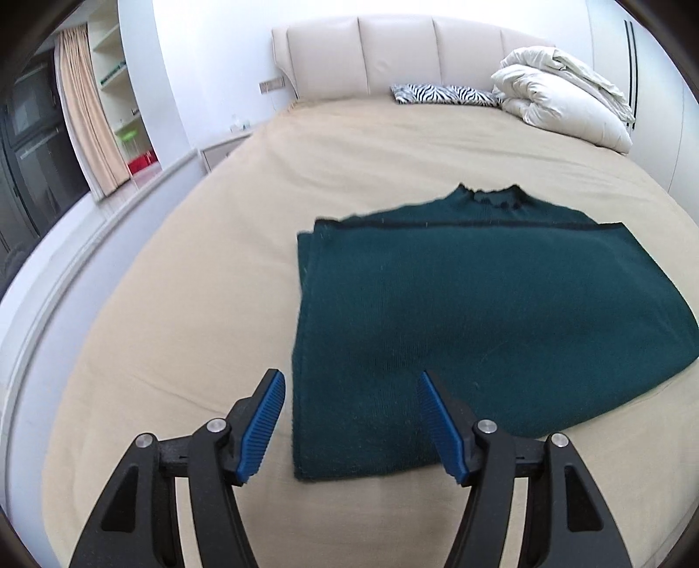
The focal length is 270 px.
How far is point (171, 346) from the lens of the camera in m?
0.214

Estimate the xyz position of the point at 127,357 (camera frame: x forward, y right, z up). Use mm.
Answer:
(210, -241, -60)

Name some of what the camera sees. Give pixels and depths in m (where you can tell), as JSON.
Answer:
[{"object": "zebra-print pillow", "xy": [444, 94], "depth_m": 1.005}, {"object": "dark green sweater", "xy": [494, 319], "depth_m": 0.188}, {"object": "headboard", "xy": [393, 57]}, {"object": "white duvet", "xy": [564, 101]}, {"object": "beige bed", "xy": [219, 280], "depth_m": 0.269}]

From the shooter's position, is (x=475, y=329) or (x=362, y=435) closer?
(x=362, y=435)

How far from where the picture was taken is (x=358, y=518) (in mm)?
117

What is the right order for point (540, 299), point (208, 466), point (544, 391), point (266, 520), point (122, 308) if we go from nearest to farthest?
point (208, 466) < point (266, 520) < point (544, 391) < point (540, 299) < point (122, 308)

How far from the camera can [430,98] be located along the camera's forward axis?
1.027m

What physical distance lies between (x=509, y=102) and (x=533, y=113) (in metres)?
0.267

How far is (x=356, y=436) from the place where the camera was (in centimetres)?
14.9

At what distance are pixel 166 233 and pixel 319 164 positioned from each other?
31.5 cm

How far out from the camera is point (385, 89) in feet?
3.970

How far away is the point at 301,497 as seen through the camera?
128mm

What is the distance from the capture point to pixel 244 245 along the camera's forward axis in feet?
1.009

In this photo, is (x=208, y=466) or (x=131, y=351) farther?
(x=131, y=351)

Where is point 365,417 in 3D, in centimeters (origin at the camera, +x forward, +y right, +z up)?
(15.6, 1.0, -7.3)

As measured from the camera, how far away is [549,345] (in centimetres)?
16.6

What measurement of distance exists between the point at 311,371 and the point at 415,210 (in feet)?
0.763

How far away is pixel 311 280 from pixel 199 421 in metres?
0.152
